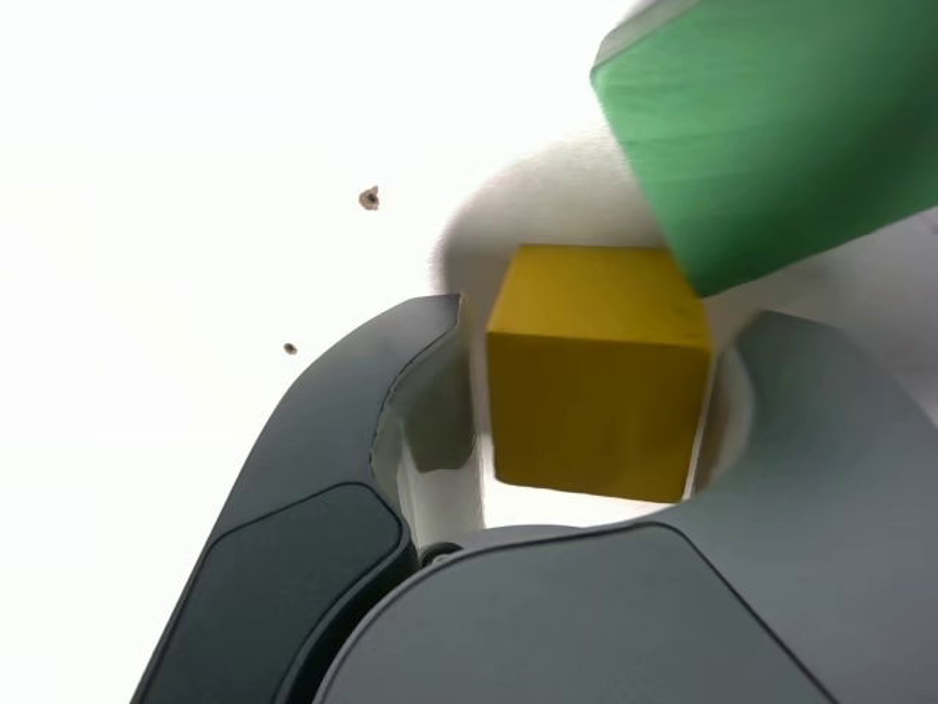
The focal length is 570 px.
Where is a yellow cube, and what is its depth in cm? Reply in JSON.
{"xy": [597, 336], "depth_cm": 9.9}
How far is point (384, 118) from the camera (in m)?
0.128
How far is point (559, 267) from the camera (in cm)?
12.4
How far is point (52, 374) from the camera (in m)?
0.209
